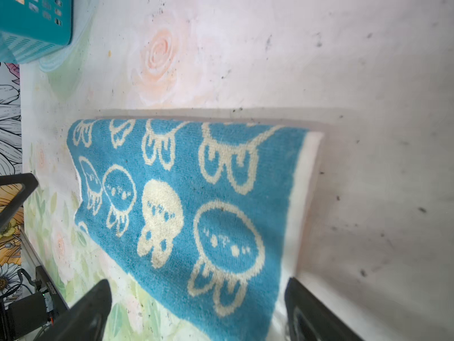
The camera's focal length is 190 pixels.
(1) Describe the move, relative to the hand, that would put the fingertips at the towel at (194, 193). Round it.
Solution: left by 0 centimetres / up by 2 centimetres / forward by 5 centimetres
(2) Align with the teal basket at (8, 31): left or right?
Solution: left
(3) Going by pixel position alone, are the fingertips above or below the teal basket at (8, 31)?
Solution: below
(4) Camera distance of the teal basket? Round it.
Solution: 22 centimetres
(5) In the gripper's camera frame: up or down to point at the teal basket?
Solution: up
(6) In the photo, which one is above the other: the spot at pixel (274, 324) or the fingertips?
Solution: the fingertips
